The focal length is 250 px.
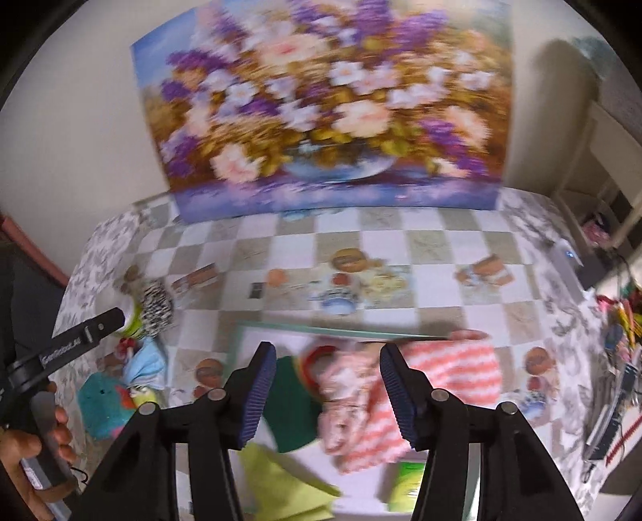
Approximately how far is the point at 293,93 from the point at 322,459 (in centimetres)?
45.5

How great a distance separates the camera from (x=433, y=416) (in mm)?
67

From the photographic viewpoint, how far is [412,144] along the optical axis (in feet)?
0.99

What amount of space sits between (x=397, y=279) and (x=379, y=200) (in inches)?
5.48

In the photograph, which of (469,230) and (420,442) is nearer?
(420,442)

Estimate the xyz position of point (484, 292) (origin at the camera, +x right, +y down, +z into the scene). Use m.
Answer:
(0.221, 0.014, 0.290)

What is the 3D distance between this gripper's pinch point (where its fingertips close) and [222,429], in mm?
76

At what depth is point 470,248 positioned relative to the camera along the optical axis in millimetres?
323

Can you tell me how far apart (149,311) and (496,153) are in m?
0.58

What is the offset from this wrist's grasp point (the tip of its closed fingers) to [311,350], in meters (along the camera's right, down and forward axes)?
(-0.017, 0.044, 0.154)

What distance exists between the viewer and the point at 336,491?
0.645ft

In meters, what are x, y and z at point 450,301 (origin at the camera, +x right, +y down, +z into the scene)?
(0.163, 0.025, 0.292)

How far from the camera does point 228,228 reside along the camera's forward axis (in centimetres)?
40.1

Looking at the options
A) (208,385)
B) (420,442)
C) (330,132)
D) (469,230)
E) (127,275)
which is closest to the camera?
(420,442)

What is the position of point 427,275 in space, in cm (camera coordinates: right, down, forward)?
(13.7, -0.9, 31.2)

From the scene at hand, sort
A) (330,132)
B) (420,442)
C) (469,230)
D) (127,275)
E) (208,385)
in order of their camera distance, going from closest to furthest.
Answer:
(420,442) < (208,385) < (330,132) < (469,230) < (127,275)

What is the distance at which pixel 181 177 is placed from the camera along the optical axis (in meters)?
0.35

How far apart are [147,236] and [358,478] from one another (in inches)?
23.02

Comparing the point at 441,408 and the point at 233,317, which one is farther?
the point at 233,317

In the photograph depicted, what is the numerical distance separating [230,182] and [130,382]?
1.170 ft

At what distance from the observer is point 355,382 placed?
0.22 metres

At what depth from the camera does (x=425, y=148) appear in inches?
11.82

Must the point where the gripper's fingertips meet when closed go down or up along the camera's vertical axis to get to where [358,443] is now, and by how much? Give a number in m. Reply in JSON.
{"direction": "down", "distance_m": 0.128}

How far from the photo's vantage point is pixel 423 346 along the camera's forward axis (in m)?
0.23

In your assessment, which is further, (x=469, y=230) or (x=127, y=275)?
(x=127, y=275)

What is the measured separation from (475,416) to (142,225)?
2.150 feet

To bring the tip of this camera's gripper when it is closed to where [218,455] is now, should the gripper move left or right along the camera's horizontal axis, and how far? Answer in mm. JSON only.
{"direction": "left", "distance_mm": 29}
